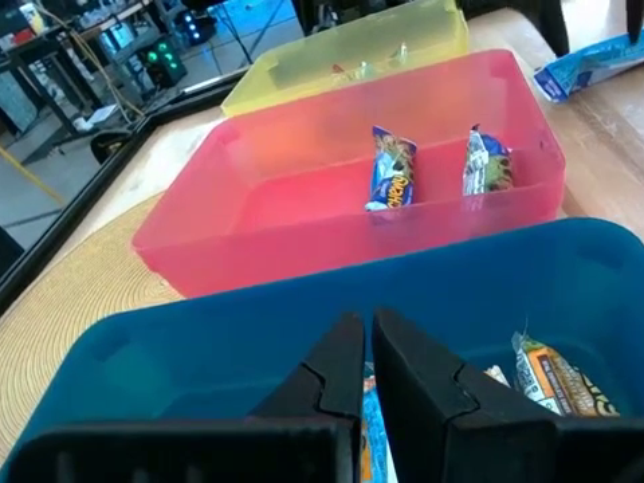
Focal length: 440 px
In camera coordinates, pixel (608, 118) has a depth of 335 mm.
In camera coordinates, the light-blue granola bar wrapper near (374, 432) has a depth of 181 mm.
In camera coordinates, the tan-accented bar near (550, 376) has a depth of 177 mm.
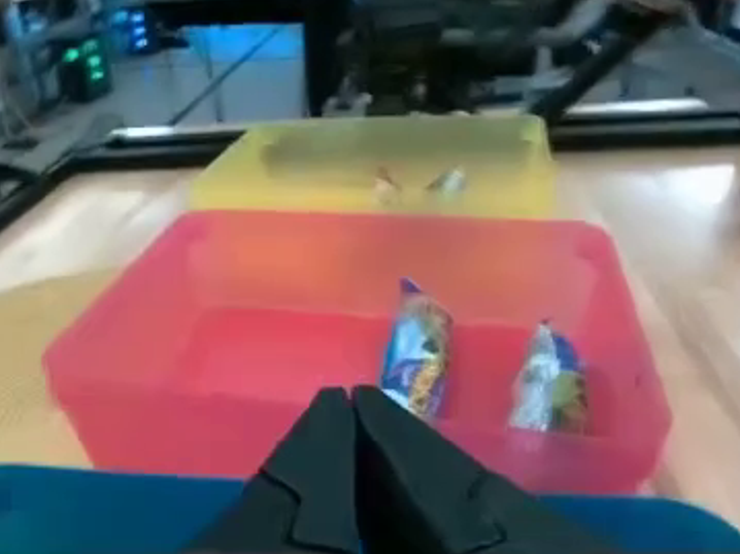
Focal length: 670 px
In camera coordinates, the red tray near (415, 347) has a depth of 367 mm.
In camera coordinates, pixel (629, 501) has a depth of 218 mm.
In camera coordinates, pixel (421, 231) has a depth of 416 mm.
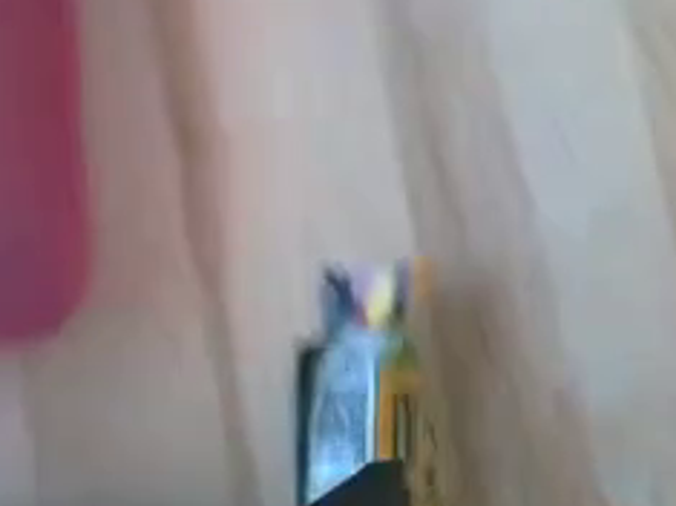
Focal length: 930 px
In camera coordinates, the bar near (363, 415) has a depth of 146 mm.
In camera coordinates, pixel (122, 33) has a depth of 191 mm.
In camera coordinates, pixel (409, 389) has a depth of 149 mm.
